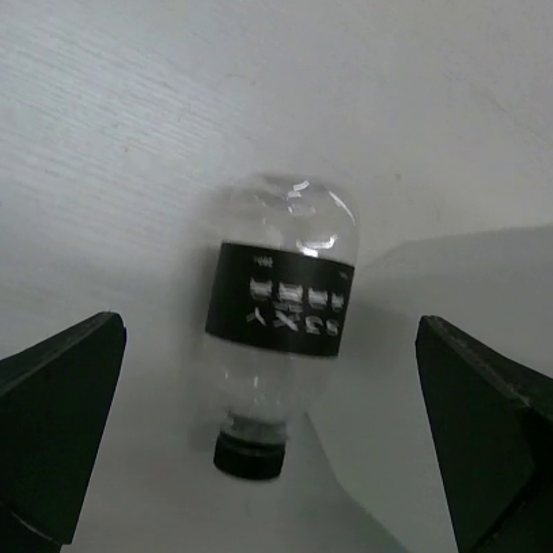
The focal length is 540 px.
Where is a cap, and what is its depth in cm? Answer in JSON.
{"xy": [252, 461], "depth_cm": 24.0}
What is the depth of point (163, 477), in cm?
25.7
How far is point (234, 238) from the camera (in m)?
0.27
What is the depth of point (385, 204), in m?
0.31
